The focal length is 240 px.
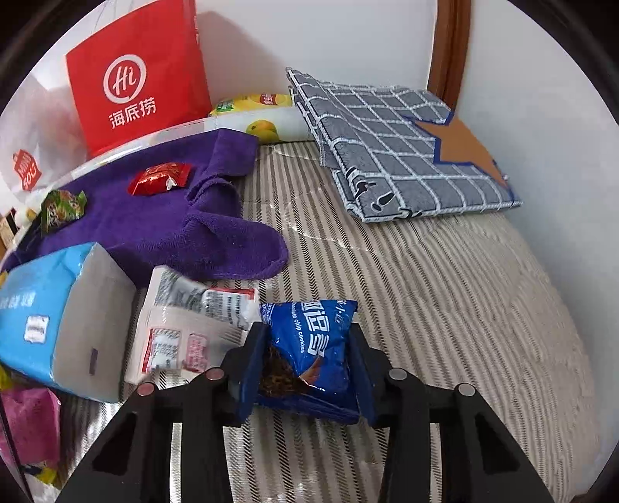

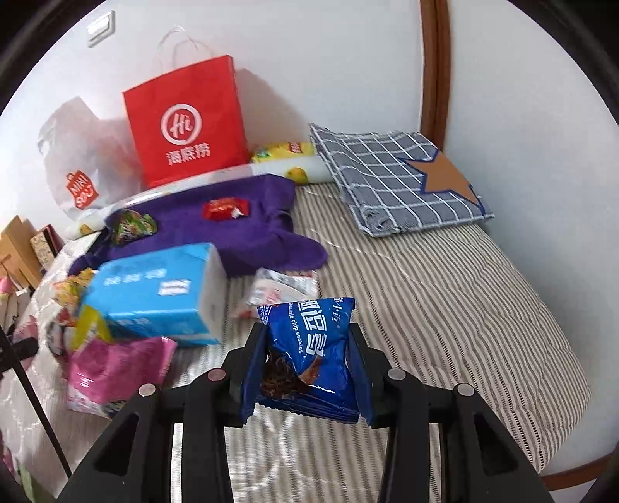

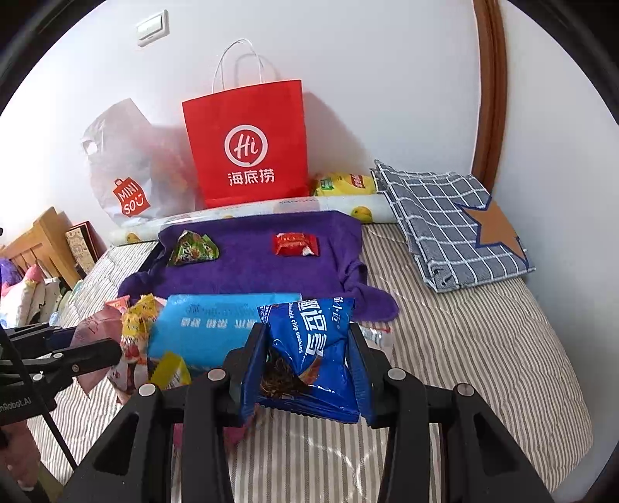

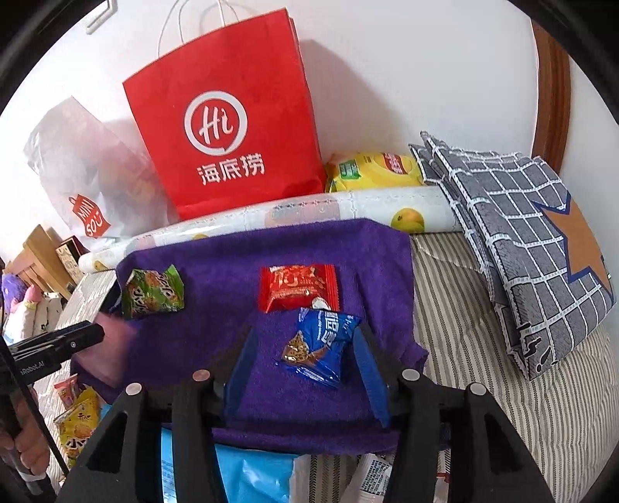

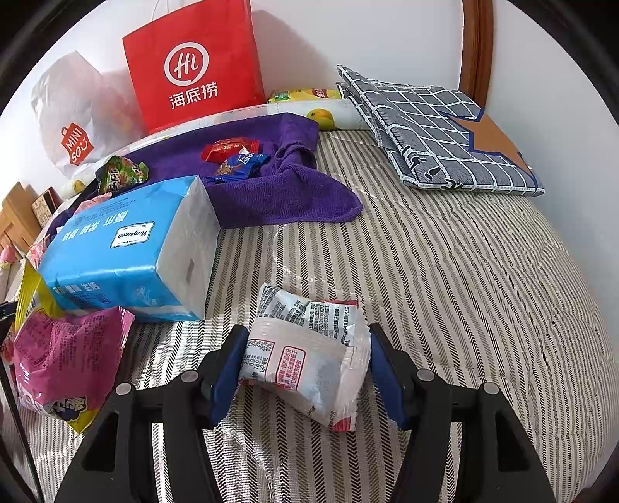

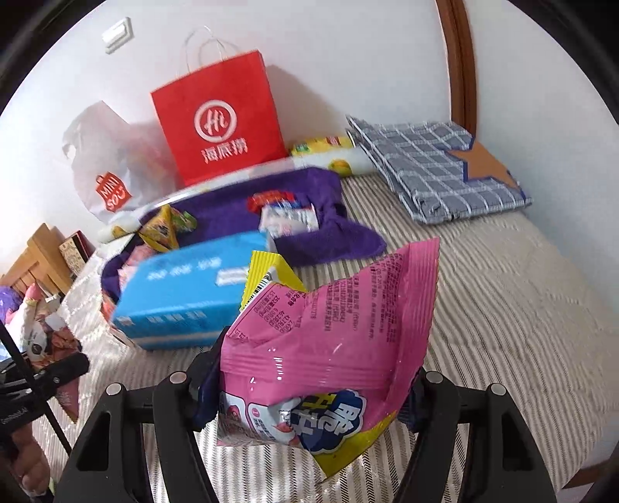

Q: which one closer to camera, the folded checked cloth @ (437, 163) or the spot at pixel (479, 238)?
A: the spot at pixel (479, 238)
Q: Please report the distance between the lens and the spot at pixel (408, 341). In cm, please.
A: 7.1 cm
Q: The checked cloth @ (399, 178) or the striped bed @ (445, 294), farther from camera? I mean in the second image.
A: the checked cloth
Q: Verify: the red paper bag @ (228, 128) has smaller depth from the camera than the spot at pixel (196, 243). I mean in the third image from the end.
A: yes
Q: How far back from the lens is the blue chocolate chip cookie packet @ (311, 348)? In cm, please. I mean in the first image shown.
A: 10.2 cm
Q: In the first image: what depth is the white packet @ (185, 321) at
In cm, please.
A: 10.7 cm
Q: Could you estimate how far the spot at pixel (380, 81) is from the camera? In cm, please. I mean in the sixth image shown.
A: 40.0 cm
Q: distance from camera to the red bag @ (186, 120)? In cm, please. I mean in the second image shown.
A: 33.8 cm
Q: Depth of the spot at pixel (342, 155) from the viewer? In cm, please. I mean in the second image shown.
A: 34.4 cm
